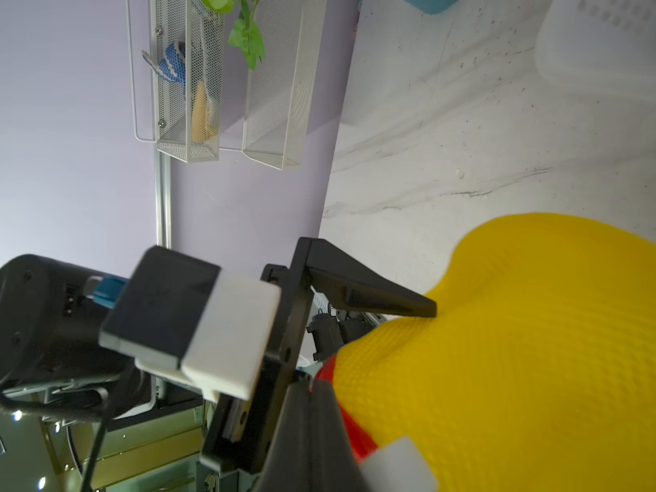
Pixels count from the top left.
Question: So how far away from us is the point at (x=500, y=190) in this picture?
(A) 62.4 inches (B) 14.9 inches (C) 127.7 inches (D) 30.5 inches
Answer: (B)

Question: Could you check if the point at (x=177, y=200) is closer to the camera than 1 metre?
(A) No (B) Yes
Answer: (B)

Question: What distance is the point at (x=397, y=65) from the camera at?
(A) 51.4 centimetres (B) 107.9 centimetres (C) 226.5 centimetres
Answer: (A)

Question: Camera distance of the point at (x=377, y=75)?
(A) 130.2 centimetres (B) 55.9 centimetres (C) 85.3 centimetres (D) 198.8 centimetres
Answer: (B)

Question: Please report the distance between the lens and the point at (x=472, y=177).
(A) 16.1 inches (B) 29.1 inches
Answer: (A)

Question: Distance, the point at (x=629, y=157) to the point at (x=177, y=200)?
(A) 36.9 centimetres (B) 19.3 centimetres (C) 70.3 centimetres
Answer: (C)

